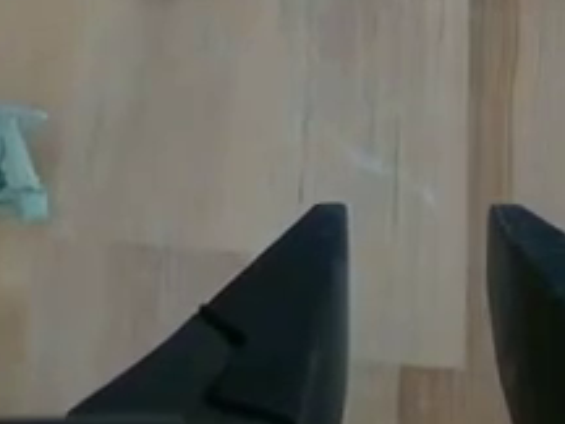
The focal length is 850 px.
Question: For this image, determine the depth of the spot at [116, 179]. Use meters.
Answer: 0.181 meters

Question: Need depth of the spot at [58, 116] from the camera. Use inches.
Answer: 7.2 inches

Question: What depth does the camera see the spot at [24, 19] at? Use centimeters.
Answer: 18.9 centimeters

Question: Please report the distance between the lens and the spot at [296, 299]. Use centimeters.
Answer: 8.1 centimeters

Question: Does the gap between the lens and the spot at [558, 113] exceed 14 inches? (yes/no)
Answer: no

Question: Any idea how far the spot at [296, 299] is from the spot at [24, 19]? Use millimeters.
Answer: 133 millimeters

